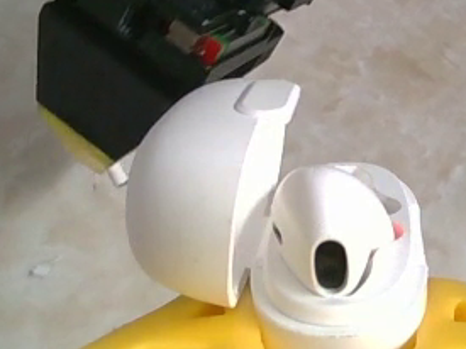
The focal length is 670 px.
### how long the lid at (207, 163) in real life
0.026 m

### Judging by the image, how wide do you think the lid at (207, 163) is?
0.016 m

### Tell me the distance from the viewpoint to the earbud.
0.073 m

